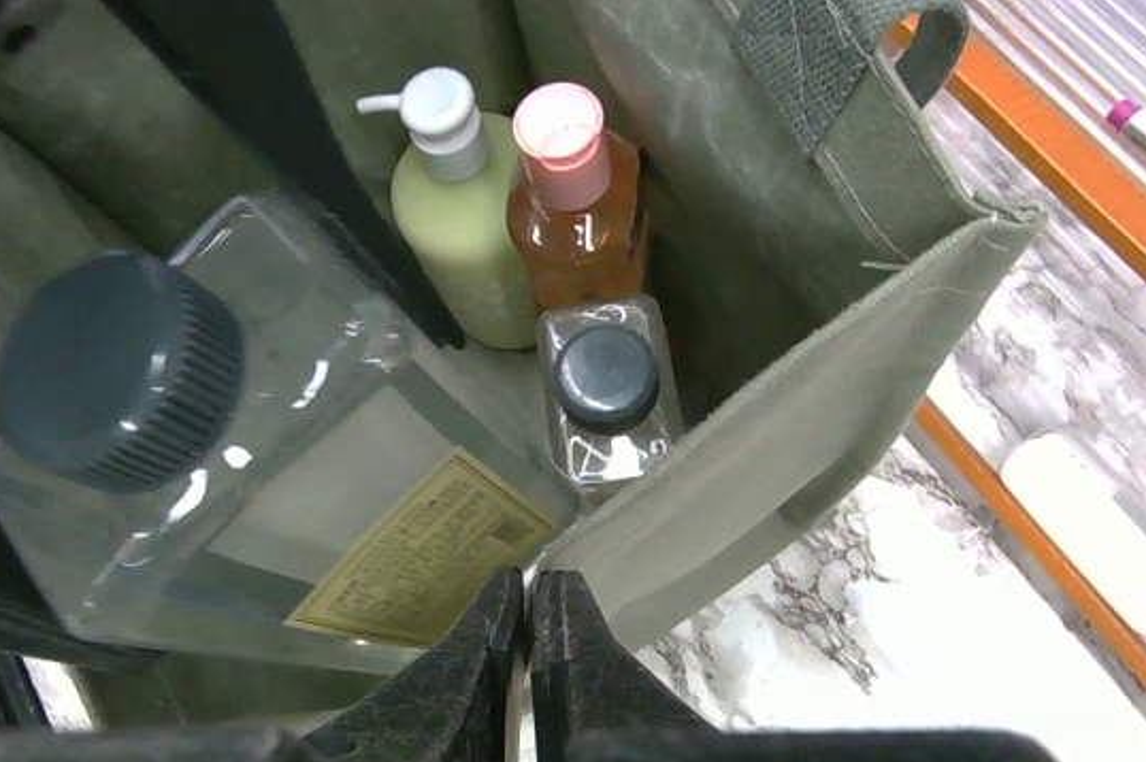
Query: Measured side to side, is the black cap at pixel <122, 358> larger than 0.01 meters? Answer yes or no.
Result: yes
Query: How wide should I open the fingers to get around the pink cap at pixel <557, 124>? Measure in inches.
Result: approx. 1.1 inches
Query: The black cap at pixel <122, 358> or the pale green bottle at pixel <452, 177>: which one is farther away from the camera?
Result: the pale green bottle
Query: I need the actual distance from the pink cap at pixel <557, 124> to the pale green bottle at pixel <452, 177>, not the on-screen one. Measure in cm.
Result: approx. 9.0 centimeters
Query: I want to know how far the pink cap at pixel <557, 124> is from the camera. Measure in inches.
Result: approx. 10.9 inches
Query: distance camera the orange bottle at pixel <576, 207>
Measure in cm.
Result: approx. 29.7 centimeters
